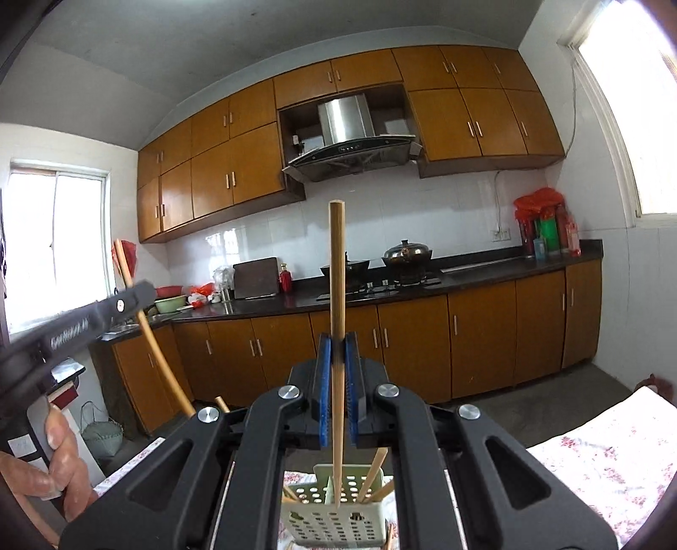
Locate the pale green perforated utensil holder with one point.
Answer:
(334, 514)

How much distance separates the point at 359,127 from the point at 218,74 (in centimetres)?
139.8

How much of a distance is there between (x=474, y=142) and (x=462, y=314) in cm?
106.6

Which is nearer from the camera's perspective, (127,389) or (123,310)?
(123,310)

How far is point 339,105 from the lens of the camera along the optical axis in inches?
60.27

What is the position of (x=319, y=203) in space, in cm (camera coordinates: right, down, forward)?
(-14.3, -55.1, 196.1)

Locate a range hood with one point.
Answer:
[347, 127]

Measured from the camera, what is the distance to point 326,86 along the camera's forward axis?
4.866 feet

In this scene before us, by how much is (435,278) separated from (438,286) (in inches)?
8.92

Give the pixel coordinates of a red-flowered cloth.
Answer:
(593,470)

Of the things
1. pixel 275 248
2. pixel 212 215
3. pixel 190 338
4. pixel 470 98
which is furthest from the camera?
pixel 275 248

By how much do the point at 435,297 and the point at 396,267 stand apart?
0.348m

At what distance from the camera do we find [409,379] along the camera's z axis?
1.371 meters

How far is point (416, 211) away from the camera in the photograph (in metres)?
1.817

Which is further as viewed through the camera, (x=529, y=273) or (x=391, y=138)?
(x=391, y=138)

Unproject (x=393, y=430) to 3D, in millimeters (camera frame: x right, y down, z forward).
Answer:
(16, 44, 63)

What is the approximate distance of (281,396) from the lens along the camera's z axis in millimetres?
74

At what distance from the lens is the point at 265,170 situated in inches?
63.90

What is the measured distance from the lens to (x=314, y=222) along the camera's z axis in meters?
1.981

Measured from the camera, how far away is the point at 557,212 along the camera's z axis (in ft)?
4.369
